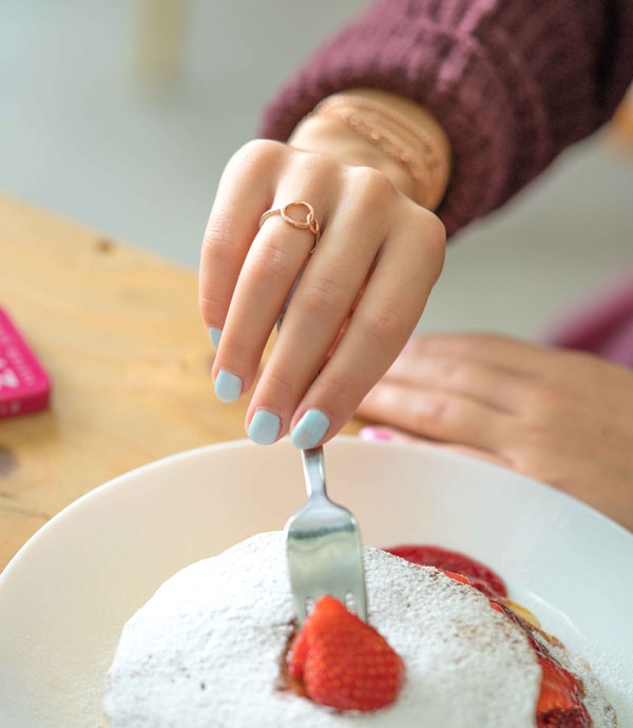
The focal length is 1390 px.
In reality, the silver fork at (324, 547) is 1 inch wide.
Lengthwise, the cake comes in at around 6 inches.
